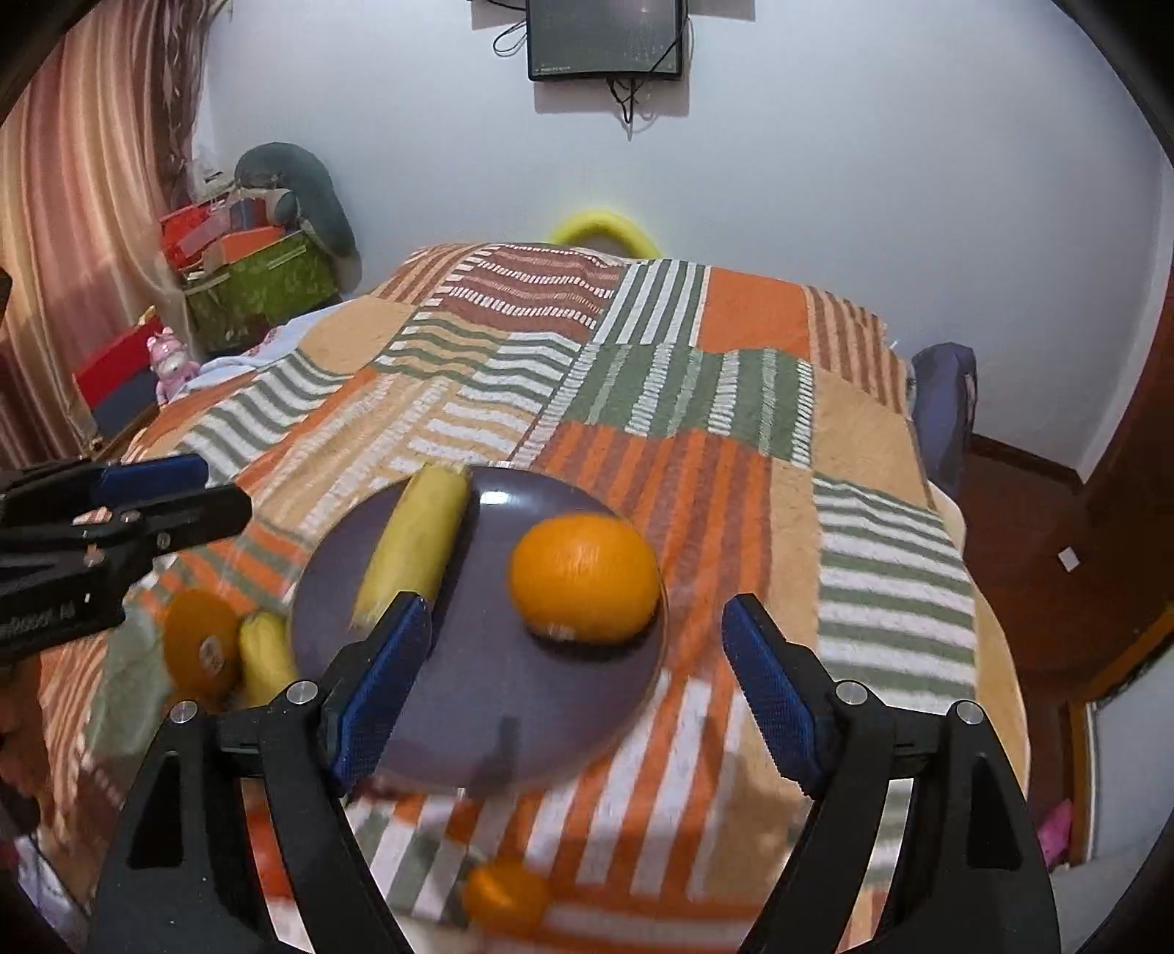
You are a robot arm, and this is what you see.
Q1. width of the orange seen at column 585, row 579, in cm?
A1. ~6.8 centimeters

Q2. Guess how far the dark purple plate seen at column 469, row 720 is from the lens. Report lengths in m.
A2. ~0.185 meters

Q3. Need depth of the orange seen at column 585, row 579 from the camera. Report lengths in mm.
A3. ~182 millimeters

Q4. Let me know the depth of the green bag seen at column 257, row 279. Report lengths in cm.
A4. ~107.7 centimeters

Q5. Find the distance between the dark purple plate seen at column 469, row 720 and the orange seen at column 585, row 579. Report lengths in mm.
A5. ~87 millimeters

